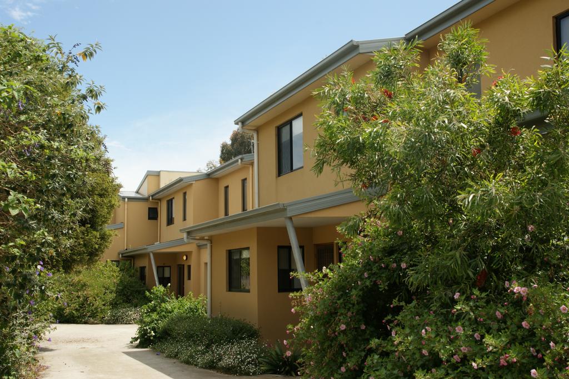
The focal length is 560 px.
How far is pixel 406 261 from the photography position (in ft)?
20.0

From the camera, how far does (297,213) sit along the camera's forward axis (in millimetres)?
10219

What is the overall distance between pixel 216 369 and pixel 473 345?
8722 mm

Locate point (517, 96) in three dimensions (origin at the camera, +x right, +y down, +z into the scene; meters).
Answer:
(2.14, -0.86, 5.18)

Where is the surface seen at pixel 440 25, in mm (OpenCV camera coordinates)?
(2967, -3099, 10688)

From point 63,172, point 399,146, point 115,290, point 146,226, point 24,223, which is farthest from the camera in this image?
point 146,226

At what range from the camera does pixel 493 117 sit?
538 centimetres

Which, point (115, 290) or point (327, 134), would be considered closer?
point (327, 134)

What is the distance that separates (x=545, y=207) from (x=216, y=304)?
13137 millimetres

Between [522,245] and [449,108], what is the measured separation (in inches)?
55.5

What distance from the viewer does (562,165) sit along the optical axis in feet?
15.3

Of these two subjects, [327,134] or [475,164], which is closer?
[475,164]

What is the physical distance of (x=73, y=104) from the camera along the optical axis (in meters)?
8.38

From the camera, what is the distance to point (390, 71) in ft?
22.5

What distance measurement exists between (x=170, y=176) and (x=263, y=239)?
2049cm

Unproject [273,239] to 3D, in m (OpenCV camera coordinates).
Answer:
(-0.27, 1.25, 14.25)

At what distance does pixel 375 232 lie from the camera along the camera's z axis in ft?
22.9

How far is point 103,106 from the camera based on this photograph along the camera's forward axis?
8.70 meters

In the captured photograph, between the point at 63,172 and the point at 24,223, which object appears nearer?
the point at 24,223

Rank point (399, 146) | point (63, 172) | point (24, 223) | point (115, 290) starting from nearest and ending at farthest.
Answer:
point (399, 146) → point (24, 223) → point (63, 172) → point (115, 290)

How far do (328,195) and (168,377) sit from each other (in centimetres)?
515

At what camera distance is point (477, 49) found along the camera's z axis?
20.7 feet

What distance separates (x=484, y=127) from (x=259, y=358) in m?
7.93
